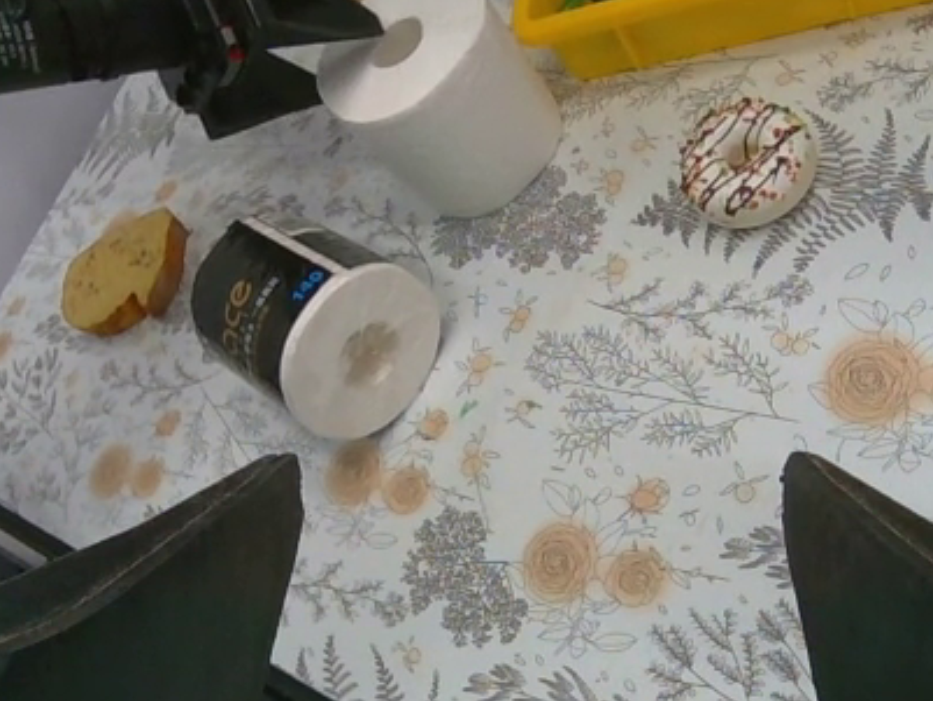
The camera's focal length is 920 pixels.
If the white donut were moved halfway toward the plain white paper towel roll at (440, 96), would it then be right of the plain white paper towel roll in the camera's view?
Yes
Which word wrongly describes where the plain white paper towel roll is relative to the white donut, left or right?
Right
